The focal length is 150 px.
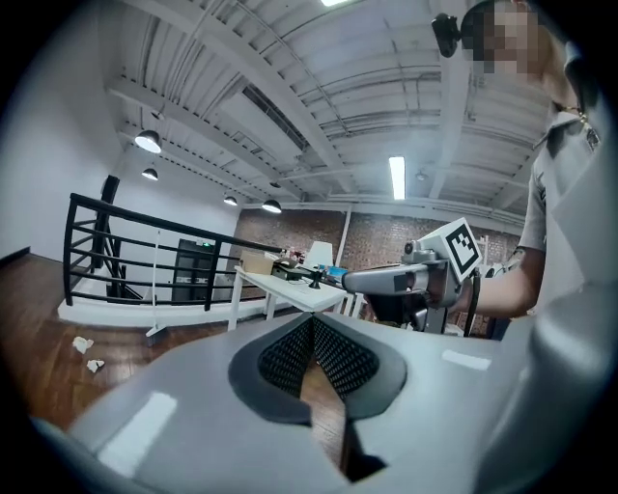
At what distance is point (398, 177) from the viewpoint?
6.204ft

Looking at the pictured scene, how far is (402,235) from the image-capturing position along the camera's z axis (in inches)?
124.06

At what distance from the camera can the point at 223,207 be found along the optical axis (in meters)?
6.201

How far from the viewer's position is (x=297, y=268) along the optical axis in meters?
1.394

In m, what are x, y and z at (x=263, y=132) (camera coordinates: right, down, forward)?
(-0.753, -1.776, 1.943)

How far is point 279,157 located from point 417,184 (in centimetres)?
308.2

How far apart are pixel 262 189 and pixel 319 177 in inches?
118.50

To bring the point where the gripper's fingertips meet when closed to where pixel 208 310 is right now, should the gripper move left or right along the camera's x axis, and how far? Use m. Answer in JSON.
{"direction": "left", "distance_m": 1.169}

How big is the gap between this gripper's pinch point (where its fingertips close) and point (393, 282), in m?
0.096

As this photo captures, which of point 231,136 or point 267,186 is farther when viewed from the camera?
point 267,186

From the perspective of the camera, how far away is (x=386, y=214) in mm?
3436

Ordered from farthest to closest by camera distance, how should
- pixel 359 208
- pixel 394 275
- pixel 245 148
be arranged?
pixel 359 208
pixel 245 148
pixel 394 275

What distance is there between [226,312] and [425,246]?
6.428ft

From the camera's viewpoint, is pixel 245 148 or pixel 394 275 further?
pixel 245 148

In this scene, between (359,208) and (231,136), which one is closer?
(231,136)

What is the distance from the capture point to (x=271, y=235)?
5501 millimetres

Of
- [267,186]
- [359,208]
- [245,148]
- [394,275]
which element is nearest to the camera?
[394,275]

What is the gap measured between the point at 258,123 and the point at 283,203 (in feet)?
12.182

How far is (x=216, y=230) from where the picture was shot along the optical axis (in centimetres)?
615.1

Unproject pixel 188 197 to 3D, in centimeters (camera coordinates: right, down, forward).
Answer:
(-493.8, -187.4, 477.4)

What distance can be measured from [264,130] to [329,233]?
3026mm

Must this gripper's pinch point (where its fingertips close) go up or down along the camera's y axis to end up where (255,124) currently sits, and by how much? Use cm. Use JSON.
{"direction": "up", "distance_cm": 185.9}

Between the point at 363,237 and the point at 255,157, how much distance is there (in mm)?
3406

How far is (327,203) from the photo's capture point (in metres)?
4.347

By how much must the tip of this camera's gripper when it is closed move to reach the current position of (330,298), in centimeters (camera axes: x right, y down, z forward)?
(13.2, 32.6, 84.1)

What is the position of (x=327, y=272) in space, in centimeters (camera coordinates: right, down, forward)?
(21.6, 35.9, 174.7)

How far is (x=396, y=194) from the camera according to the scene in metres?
2.385
